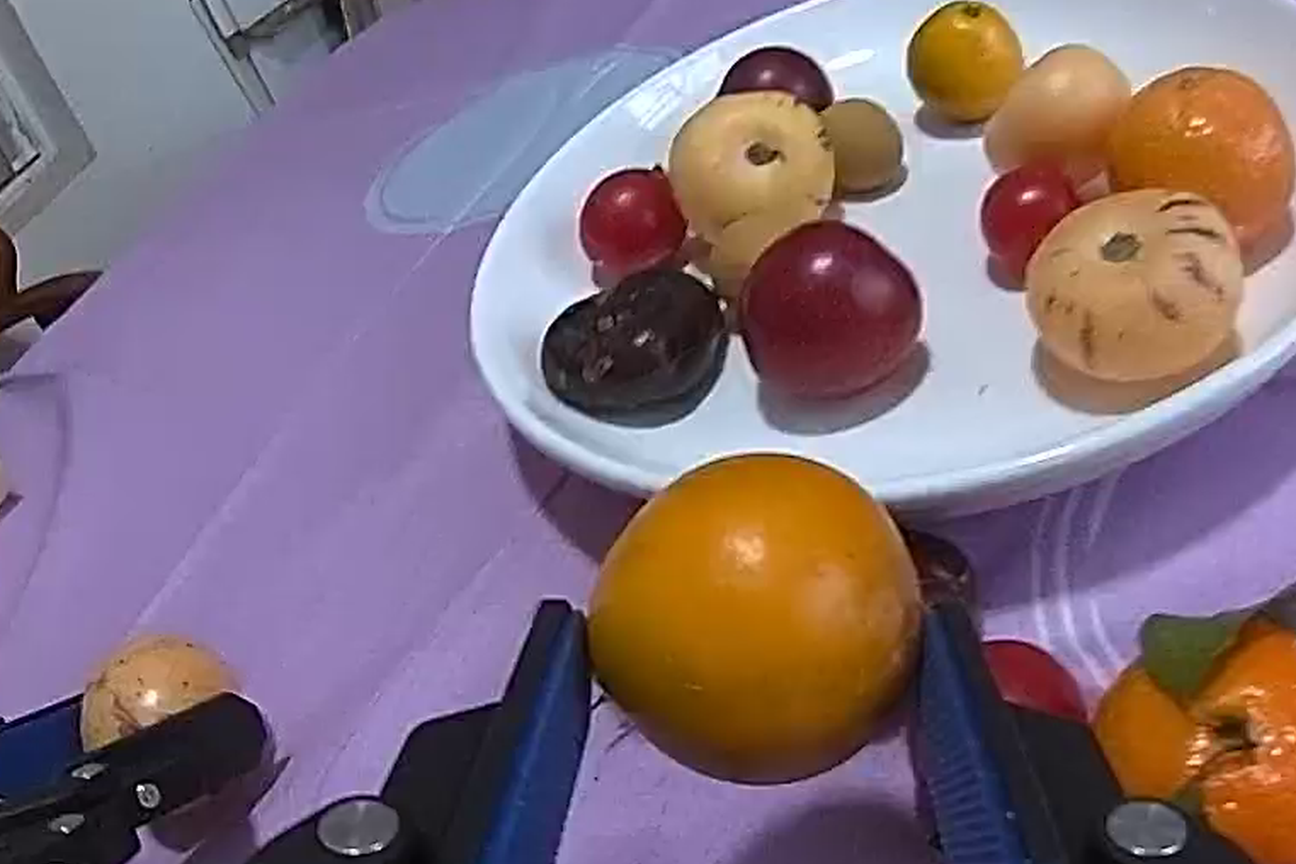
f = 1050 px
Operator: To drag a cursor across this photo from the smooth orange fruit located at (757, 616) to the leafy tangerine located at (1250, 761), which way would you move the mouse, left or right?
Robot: Right.
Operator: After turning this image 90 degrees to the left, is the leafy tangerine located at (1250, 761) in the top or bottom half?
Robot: Top.
